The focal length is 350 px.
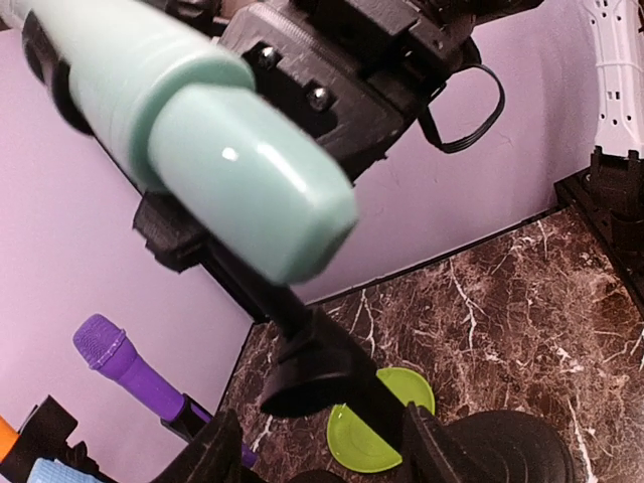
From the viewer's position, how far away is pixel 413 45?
90 millimetres

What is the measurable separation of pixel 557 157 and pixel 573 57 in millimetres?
180

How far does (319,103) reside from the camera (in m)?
0.09

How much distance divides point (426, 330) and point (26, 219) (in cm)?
68.1

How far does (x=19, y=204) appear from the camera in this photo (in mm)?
445

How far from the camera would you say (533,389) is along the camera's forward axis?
30.6 centimetres

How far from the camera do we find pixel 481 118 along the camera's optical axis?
49.0 centimetres

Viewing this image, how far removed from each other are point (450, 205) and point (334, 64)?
0.56m

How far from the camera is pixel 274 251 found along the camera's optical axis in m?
0.05

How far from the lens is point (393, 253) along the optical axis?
683 millimetres

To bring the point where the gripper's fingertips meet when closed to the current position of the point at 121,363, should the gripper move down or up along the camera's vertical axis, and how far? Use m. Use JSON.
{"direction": "down", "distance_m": 0.051}

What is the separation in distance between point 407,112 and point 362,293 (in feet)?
1.86

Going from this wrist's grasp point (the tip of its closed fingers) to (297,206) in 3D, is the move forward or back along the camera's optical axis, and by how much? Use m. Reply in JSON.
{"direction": "back", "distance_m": 0.046}

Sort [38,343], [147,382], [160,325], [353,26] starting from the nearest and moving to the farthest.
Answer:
[353,26] → [147,382] → [38,343] → [160,325]

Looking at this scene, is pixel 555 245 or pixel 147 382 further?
pixel 555 245

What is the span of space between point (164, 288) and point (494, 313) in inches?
23.72

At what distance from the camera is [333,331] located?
106 millimetres

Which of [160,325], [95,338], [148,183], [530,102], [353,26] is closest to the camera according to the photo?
[148,183]

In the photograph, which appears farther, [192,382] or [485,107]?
[192,382]

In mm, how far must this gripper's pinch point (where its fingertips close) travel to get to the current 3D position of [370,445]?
351

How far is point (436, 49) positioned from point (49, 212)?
652mm

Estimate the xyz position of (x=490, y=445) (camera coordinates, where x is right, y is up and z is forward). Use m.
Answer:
(0.094, -0.107, 0.144)

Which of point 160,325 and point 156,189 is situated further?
point 160,325

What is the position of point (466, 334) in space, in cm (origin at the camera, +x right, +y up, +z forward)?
(20.8, -12.5, 42.8)

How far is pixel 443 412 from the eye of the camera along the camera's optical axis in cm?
36.0

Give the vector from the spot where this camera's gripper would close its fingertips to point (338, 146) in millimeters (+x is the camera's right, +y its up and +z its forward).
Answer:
(5, 81, 2)

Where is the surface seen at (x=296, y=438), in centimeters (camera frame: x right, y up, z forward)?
(-2.5, -28.9, 45.5)
